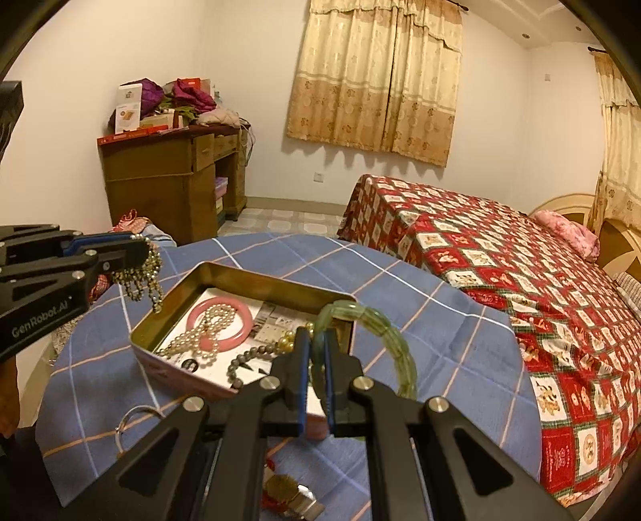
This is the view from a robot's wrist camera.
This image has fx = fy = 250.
From the viewpoint of this shot, is pixel column 355, row 136 under 3 m away? (Y/N) Answer: Y.
What is the distance between the camera and pixel column 465, row 117? Answer: 1.698 m.
What is the depth value of pixel column 357, row 71? Answer: 1.520 m.
pixel column 238, row 427 vs pixel column 438, row 202, which is further away Answer: Pixel column 438, row 202.
Distance of pixel column 168, row 301 from the lens? Answer: 0.236 m.
